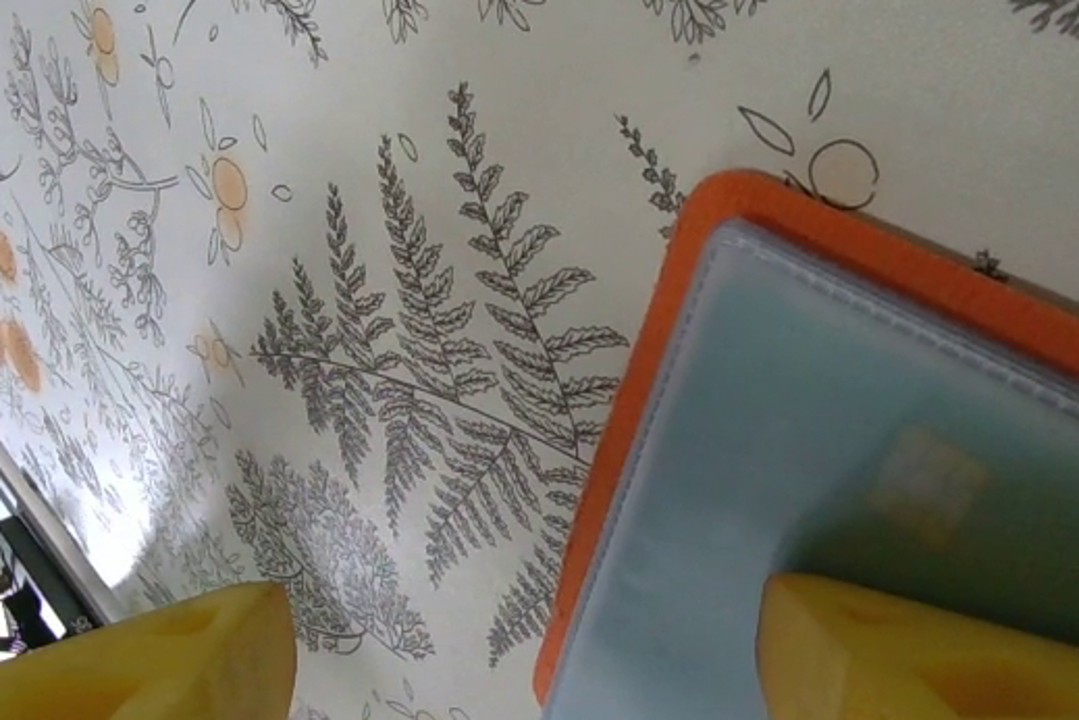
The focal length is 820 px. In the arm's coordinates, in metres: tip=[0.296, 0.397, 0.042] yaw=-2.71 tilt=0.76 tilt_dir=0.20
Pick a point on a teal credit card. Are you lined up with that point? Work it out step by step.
Teal credit card: pixel (832, 431)
Spot straight below the gripper: (625, 546)
Offset right in the image ≈ 0.026 m
Offset up in the image ≈ 0.025 m
Image right, in the arm's axes = (cos(yaw), sin(yaw)) = (cos(-2.71), sin(-2.71)) = (-0.908, -0.418)
Image up, in the arm's axes = (-sin(yaw), cos(yaw)) = (0.418, -0.908)
Move = offset right * image right + offset up * image up = 0.026 * (-0.908, -0.418) + 0.025 * (0.418, -0.908) = (-0.013, -0.034) m
Target = tip + move = (0.296, 0.397) + (-0.013, -0.034) = (0.283, 0.363) m
Length of the move = sqrt((-0.013)^2 + (-0.034)^2) = 0.036 m
Lined up (within 0.02 m)? 0.036 >= 0.02, so no
